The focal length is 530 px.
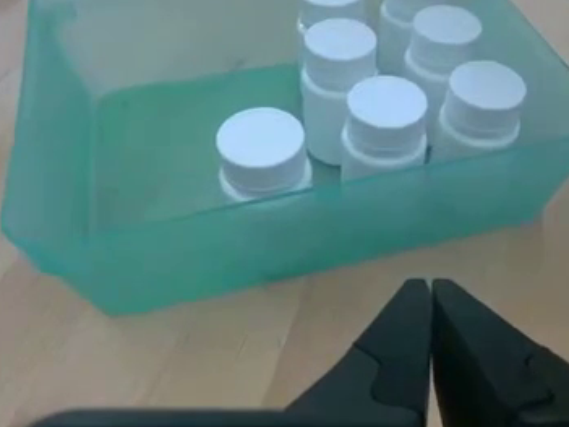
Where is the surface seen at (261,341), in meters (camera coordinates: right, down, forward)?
(-0.009, 0.057, 0.241)

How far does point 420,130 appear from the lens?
23.0 cm

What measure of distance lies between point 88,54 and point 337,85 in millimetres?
162

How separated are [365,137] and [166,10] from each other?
0.553 ft

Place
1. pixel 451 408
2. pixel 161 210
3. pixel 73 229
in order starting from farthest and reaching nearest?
pixel 161 210
pixel 73 229
pixel 451 408

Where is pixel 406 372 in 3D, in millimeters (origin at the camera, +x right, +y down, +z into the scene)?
(16, 21, 68)

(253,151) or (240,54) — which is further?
(240,54)

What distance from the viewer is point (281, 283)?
0.259 metres

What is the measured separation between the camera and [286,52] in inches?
14.35

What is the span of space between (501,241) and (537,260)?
0.068 feet

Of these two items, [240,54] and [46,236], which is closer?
[46,236]

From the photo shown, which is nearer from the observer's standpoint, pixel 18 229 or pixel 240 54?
pixel 18 229

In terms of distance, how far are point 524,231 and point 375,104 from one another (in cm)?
11.0

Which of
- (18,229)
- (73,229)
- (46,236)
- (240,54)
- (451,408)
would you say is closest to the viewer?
(451,408)

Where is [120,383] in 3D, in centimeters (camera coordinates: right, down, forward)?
(-6.7, 7.2, 23.5)

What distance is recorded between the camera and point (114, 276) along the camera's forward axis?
224mm

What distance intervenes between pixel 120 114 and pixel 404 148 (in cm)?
19.2

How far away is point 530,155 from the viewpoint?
0.219m

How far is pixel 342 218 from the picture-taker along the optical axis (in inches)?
8.92

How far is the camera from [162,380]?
0.767 feet

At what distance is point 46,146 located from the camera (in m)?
0.260

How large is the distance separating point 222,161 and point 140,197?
3.72 inches

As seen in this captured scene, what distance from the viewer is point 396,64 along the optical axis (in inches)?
12.69
